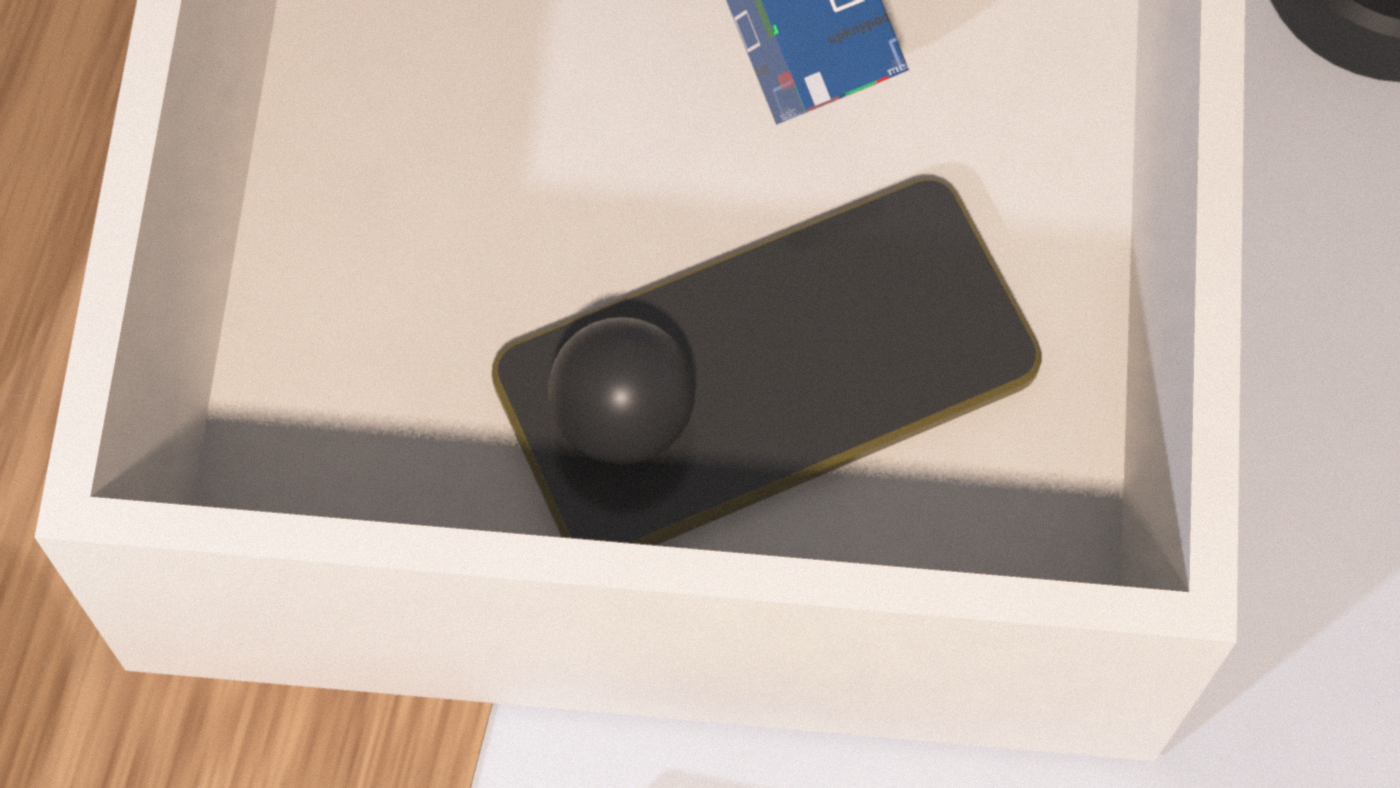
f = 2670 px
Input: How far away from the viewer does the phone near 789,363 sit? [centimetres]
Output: 80.5
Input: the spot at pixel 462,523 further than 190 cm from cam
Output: no
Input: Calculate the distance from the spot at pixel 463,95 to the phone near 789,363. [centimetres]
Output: 14.0
